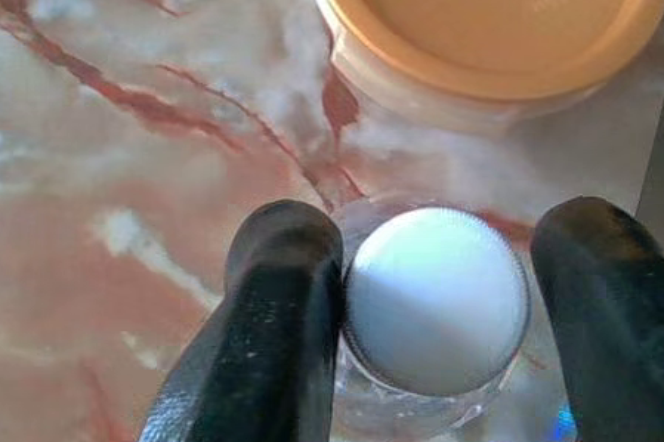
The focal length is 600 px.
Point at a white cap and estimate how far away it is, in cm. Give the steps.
Position in the image: (438, 289)
Endpoints: (437, 209), (437, 395)
Apparent span = 395 - 209 = 186 px
Actual span ≈ 2.8 cm
Depth = focal length · actual span / apparent span = 600 · 2.8 / 186 = 9.0 cm
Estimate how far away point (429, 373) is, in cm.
8.8
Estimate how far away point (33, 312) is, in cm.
20.8
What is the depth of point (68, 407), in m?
0.201
